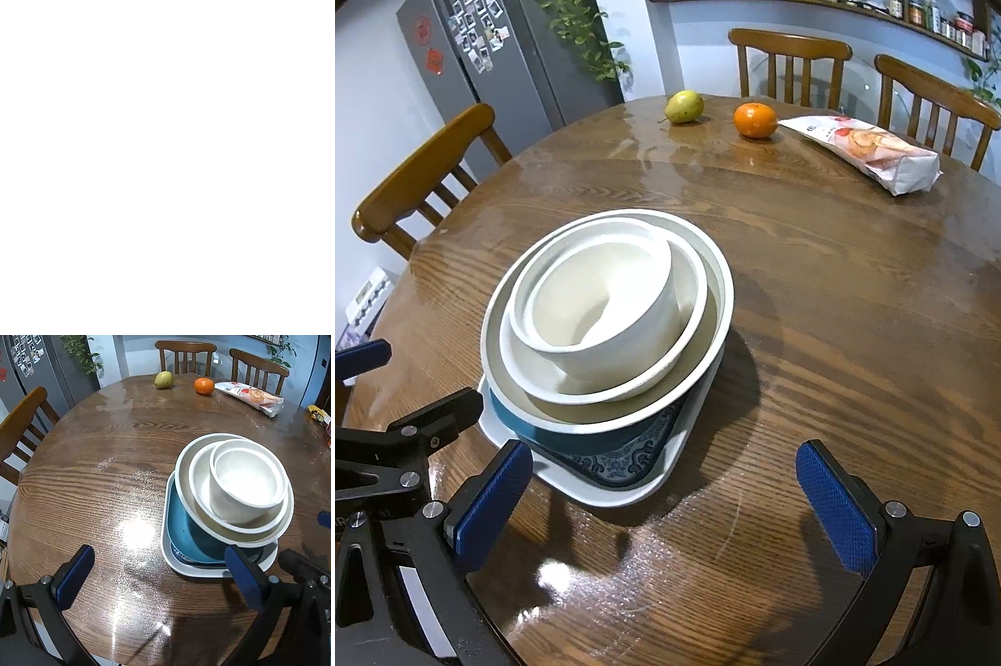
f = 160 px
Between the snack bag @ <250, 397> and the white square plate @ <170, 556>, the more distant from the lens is the snack bag.
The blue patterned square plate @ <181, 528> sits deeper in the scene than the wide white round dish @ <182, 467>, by 29mm.
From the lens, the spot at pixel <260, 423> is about 315mm away.
